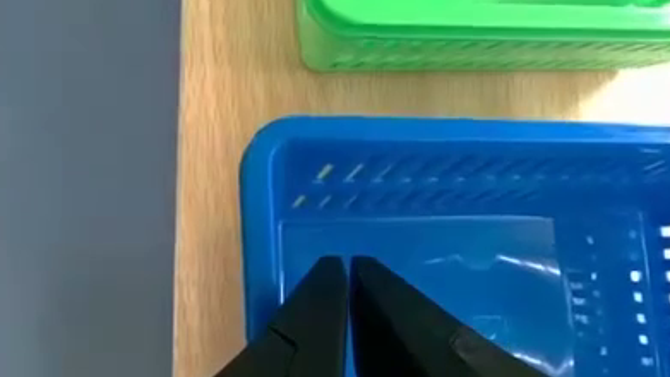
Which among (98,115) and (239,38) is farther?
(98,115)

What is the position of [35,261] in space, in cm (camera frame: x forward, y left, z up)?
(17.5, 9.7, -2.3)

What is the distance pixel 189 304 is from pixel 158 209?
0.05 m

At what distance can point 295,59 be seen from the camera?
16.8 cm

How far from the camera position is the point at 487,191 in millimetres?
152

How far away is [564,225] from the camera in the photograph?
18.5cm

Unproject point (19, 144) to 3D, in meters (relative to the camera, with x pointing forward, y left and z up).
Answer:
(0.178, 0.104, 0.014)

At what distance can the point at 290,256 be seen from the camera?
0.16m

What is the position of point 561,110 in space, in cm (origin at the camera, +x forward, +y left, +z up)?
(19.8, -7.8, 2.7)

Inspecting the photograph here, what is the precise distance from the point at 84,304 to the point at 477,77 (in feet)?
0.49

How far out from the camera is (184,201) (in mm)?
152

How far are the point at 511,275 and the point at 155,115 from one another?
0.13m

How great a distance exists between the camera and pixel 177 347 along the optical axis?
5.74 inches

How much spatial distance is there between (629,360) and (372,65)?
12.5 centimetres

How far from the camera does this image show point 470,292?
0.17m

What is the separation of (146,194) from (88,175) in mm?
20

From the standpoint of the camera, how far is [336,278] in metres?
0.10

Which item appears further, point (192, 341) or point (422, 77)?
point (422, 77)

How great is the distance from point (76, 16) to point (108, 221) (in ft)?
0.24

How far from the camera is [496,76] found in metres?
0.19

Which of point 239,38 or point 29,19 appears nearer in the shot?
point 239,38
